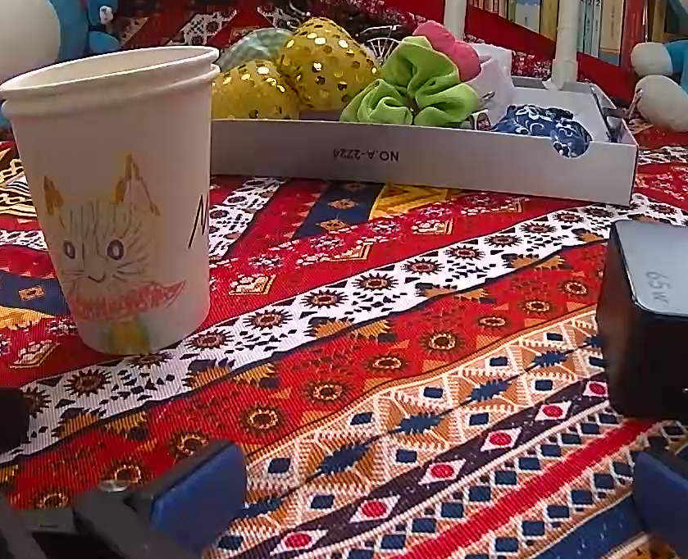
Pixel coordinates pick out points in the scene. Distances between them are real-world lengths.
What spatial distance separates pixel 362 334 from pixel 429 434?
0.177ft

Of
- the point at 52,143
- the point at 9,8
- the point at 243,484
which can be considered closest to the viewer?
the point at 243,484

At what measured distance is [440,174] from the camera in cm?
32.4

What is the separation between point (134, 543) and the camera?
74 millimetres

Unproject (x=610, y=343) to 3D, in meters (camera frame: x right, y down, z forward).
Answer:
(0.085, 0.020, 0.183)

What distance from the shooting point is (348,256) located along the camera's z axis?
0.26m

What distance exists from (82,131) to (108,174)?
16mm

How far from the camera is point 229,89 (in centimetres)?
37.1

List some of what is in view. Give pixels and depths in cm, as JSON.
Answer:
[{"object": "shallow grey box", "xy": [428, 156], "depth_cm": 32.1}, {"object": "cat-drawn paper cup", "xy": [120, 201], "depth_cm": 17.9}, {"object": "black charger", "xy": [678, 315], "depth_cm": 14.8}, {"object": "green scrunchie", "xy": [416, 86], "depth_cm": 34.7}]

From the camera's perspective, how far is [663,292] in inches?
6.19

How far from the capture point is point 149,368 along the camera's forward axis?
19.8cm

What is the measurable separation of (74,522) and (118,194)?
118 mm

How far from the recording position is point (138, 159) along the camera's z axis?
0.18m

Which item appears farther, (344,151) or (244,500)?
(344,151)

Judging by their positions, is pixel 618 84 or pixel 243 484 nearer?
pixel 243 484

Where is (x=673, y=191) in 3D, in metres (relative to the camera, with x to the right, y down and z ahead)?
(0.200, -0.057, 0.333)

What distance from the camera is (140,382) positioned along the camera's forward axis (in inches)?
7.52

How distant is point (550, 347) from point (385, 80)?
0.22 meters
